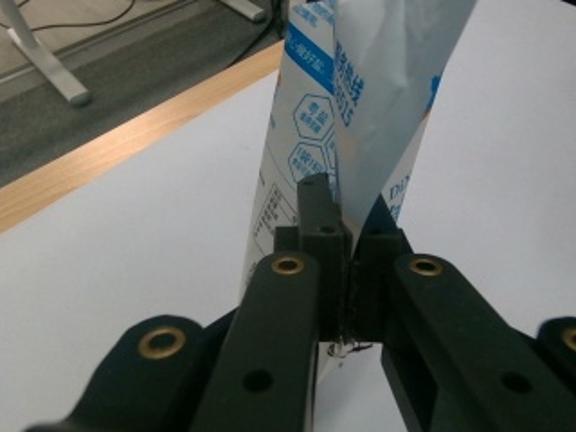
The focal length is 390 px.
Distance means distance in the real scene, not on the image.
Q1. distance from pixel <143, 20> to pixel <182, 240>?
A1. 166 cm

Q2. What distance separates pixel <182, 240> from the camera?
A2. 25 cm

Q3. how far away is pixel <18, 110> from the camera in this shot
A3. 129 cm

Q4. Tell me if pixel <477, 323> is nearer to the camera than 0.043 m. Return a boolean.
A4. False

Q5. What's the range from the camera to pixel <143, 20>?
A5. 161 cm

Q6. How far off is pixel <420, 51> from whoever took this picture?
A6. 7 cm

